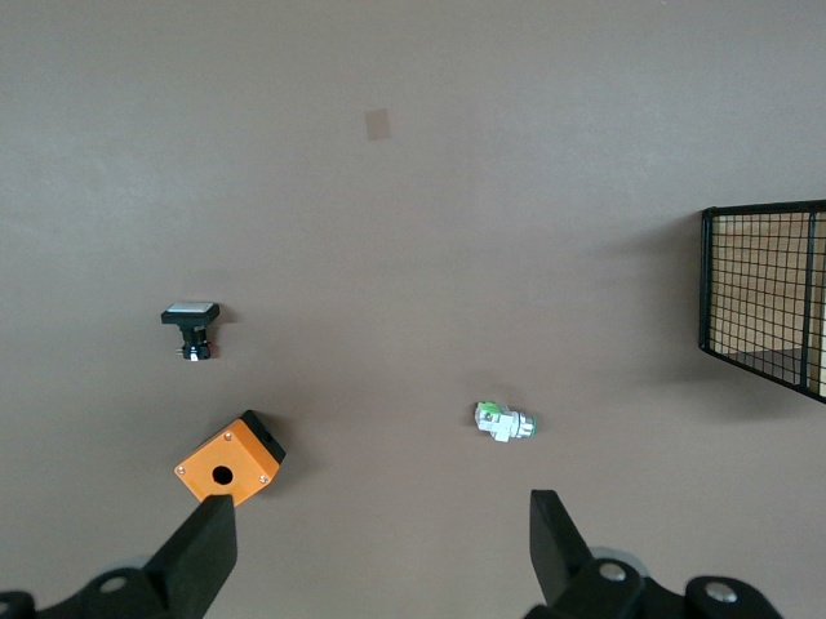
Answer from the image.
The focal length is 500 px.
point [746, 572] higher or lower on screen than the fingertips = lower
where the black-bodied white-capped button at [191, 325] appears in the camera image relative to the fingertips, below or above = above
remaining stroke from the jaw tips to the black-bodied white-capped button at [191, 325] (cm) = 36.3
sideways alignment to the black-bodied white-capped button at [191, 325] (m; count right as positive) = -0.228
